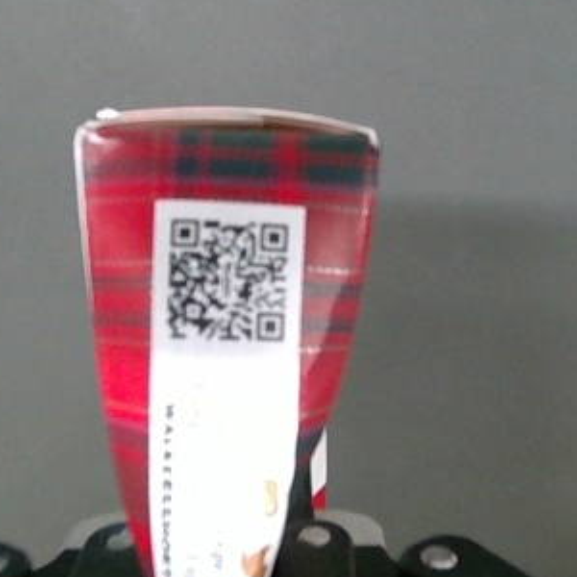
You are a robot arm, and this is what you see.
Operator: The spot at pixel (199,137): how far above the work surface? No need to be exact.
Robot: 392 mm
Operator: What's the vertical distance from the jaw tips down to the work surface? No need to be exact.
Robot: 332 mm
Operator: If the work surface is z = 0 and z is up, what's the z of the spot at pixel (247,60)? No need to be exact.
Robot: 0 mm
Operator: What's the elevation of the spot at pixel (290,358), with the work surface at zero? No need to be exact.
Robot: 395 mm
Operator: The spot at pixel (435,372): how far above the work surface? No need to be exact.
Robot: 0 mm
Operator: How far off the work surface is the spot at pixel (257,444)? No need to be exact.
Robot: 396 mm
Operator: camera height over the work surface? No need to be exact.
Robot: 478 mm
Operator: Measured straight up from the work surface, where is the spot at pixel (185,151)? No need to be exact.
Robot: 392 mm
